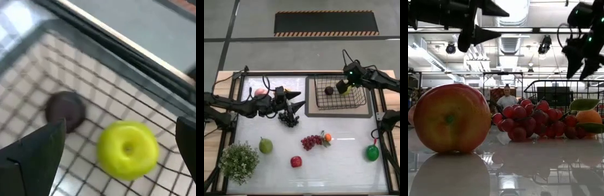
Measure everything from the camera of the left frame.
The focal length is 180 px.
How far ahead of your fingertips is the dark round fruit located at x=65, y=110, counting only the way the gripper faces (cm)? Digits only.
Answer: 10.6
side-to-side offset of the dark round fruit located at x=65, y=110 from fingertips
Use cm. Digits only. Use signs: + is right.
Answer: -6.4
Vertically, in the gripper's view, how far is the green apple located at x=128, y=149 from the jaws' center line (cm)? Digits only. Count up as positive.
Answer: -7.0
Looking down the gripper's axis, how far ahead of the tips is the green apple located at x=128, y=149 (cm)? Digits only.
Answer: 7.1
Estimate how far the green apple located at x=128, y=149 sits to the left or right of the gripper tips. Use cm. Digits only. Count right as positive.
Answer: 1.2
